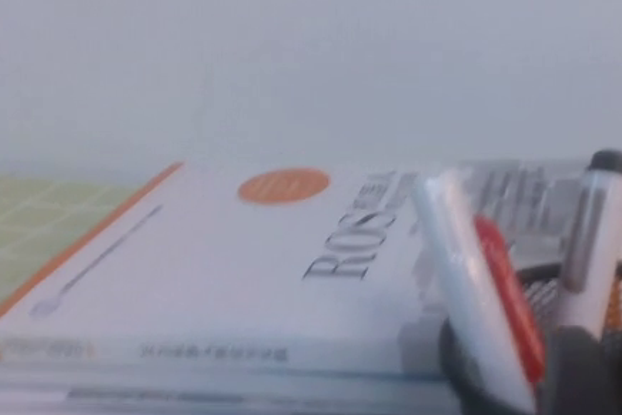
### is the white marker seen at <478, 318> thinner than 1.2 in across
yes

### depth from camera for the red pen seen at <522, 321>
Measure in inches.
9.7

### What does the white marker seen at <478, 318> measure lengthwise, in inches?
2.6

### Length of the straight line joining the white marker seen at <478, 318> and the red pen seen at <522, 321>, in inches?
0.6

